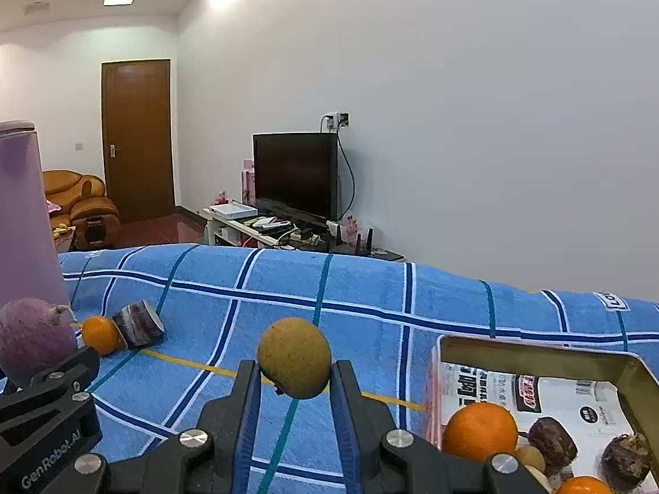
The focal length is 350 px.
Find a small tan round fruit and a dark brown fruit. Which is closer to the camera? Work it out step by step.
Small tan round fruit: at (292, 355), depth ≈ 11.5 cm
Dark brown fruit: at (547, 435), depth ≈ 15.6 cm
Compare the depths: 11.5 < 15.6
Closer to the camera: small tan round fruit
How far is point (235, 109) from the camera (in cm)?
264.1
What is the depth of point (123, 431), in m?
0.206
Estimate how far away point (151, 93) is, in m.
3.697
